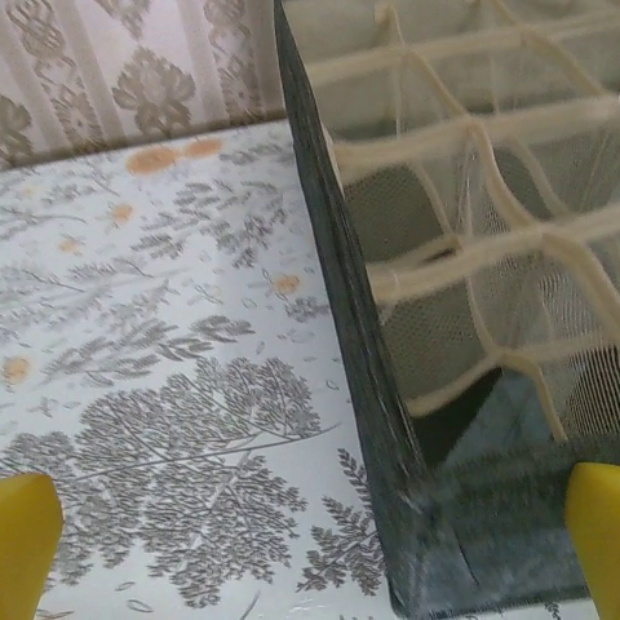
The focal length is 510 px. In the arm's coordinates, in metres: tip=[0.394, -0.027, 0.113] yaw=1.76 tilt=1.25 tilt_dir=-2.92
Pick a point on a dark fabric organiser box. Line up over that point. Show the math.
Dark fabric organiser box: at (470, 526)
Spot straight below the gripper: below the picture
Gap right in the picture ~ 0.031 m
Gap up in the picture ~ -0.002 m
Picture right, in the arm's axes = (cos(yaw), sin(yaw)) = (cos(1.76), sin(1.76)) = (-0.188, 0.982)
Picture up, in the arm's axes = (-sin(yaw), cos(yaw)) = (-0.982, -0.188)
Move = gap right * picture right + gap up * picture up = 0.031 * (-0.188, 0.982) + (-0.002) * (-0.982, -0.188) = (-0.004, 0.031) m
Target = tip + move = (0.394, -0.027) + (-0.004, 0.031) = (0.390, 0.004) m
Distance to move = sqrt((-0.004)**2 + 0.031**2) = 0.031 m
Lined up to begin with (within 0.02 m)? 0.031 >= 0.02, so no
